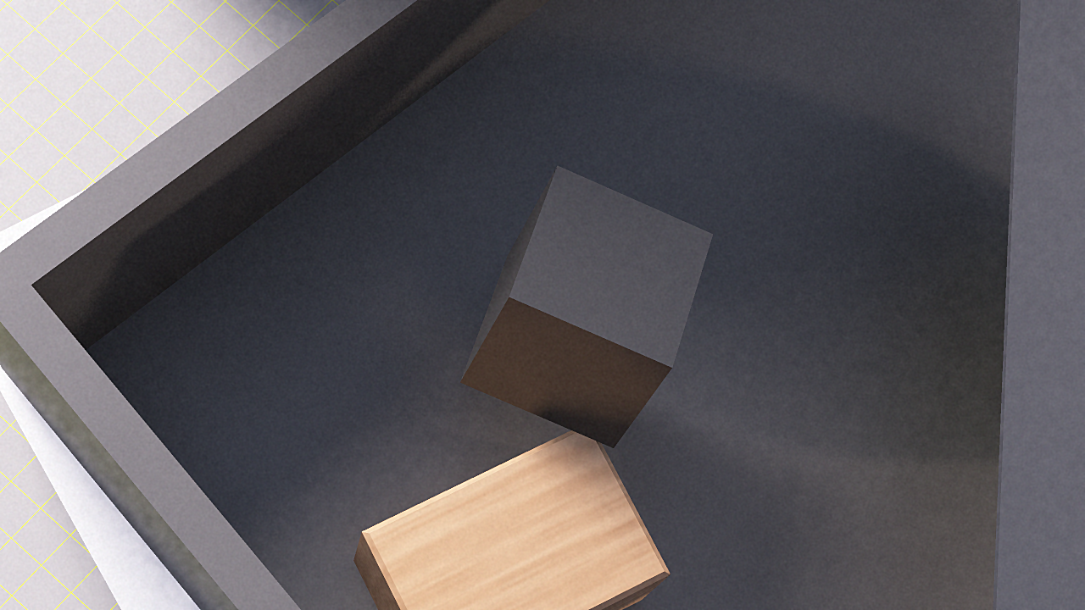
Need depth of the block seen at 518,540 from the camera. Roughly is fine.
49 centimetres

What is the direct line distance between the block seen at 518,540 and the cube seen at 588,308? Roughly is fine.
6 centimetres

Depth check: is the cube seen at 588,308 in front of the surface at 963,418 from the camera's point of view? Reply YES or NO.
YES

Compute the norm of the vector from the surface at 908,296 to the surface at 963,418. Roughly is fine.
3 centimetres

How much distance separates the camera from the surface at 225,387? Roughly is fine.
54 centimetres

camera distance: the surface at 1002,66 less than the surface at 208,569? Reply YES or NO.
NO

